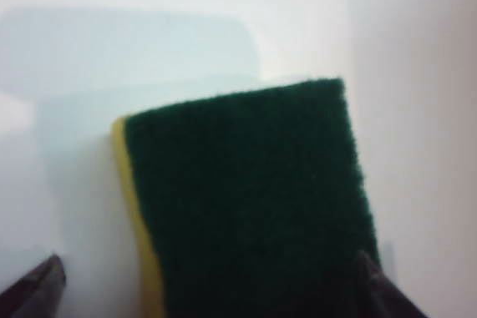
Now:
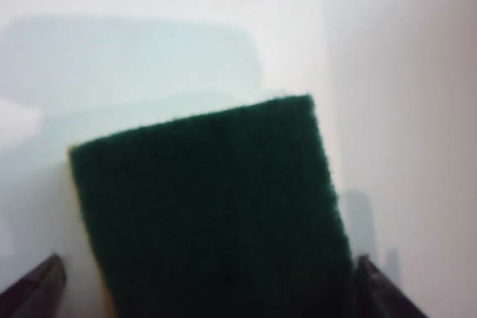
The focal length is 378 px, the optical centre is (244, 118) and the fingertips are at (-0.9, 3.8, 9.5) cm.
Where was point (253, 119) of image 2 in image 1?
[288, 99]
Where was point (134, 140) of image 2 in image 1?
[181, 113]
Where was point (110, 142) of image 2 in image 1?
[159, 114]
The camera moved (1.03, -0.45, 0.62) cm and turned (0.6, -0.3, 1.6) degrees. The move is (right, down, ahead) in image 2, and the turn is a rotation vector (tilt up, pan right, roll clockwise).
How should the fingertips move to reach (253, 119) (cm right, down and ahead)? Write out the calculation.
In image 1: (288, 99)
Lens distortion: small
Without the rotation = (288, 99) rotated by (-0.6, 0.3, -1.6) degrees = (289, 102)
Disparity in x = 289 - 253 = 36 px
Pixels from centre = 289 - 244 = 45 px
Depth = (focal length * move right - pixels from centre * move ahead) / disparity = (378 * 1.03 - 45 * 0.62) / 36 = (389.34 - 27.9) / 36 = 361.44 / 36 = 10.0 cm
Right of the camera = (x - centre x) * depth / focal length = (253 - 244) * 10.0 / 378 = 0.2 cm
Down from the camera = (y - centre y) * depth / focal length = (119 - 118) * 10.0 / 378 = 0.0 cm
Offset = (right, down, depth) - fingertips = (0.2, 0.0, 10.0) - (-0.9, 3.8, 9.5) = (1.1, -3.8, 0.5) cm
Would the fingertips close on that exact spot? no
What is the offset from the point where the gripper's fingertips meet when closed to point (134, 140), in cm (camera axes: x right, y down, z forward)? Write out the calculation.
In image 1: (181, 113)
Lens distortion: small
Without the rotation = (181, 113) rotated by (-0.6, 0.3, -1.6) degrees = (183, 119)
Disparity in x = 183 - 134 = 49 px
Pixels from centre = 183 - 244 = -61 px
Depth = (focal length * move right - pixels from centre * move ahead) / disparity = (378 * 1.03 - (-61) * 0.62) / 49 = (389.34 - (-37.82)) / 49 = 427.16 / 49 = 8.7 cm
Right of the camera = (x - centre x) * depth / focal length = (134 - 244) * 8.7 / 378 = -2.5 cm
Down from the camera = (y - centre y) * depth / focal length = (140 - 118) * 8.7 / 378 = 0.5 cm
Offset = (right, down, depth) - fingertips = (-2.5, 0.5, 8.7) - (-0.9, 3.8, 9.5) = (-1.6, -3.3, -0.8) cm
Would the fingertips close on that exact spot? no
